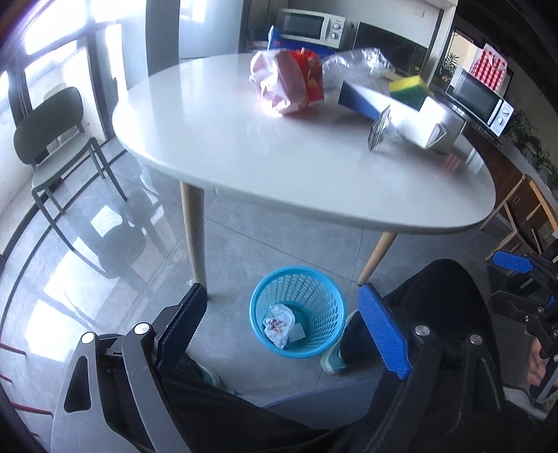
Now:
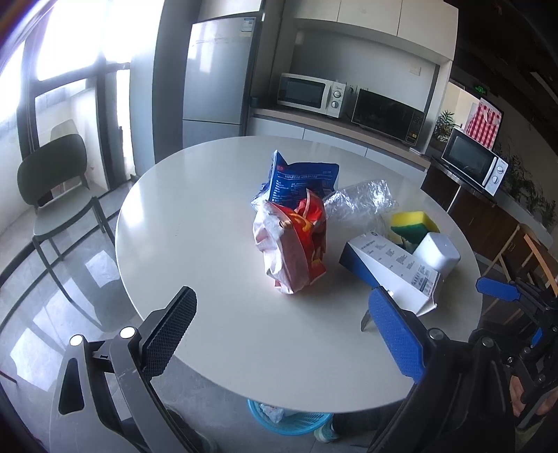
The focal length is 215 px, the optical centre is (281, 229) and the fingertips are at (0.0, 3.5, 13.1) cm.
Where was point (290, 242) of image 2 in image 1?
[286, 62]
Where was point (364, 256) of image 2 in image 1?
[362, 90]
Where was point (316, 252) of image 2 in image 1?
[311, 73]
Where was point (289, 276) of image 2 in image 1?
[285, 85]
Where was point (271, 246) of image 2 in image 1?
[268, 73]
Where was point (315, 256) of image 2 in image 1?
[311, 76]
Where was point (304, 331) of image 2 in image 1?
[306, 140]
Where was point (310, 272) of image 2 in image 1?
[308, 92]
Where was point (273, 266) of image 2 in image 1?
[271, 84]
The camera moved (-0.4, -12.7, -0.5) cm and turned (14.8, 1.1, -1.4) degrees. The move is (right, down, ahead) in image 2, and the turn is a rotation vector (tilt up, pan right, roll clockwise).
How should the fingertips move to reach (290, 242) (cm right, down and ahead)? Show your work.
Match in image 1: (286, 62)
Lens distortion: too large to triangulate
Depth ≈ 20.0 cm
Right of the camera = (x - centre x) * depth / focal length = (290 - 281) * 20.0 / 215 = 0.8 cm
Down from the camera = (y - centre y) * depth / focal length = (242 - 229) * 20.0 / 215 = 1.2 cm
From the fingertips = (right, down, depth) - fingertips = (0.8, 1.2, 20.0) - (0.0, 3.5, 13.1) = (0.8, -2.3, 6.9) cm
Would closing now pinch that exact spot? no
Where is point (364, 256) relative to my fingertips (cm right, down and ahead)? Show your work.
Match in image 1: (362, 90)
Lens distortion: too large to triangulate
Depth ≈ 22.7 cm
Right of the camera ≈ 9.3 cm
Down from the camera ≈ 3.0 cm
From the fingertips = (right, down, depth) - fingertips = (9.3, 3.0, 22.7) - (0.0, 3.5, 13.1) = (9.3, -0.5, 9.6) cm
Would closing now pinch that exact spot? no
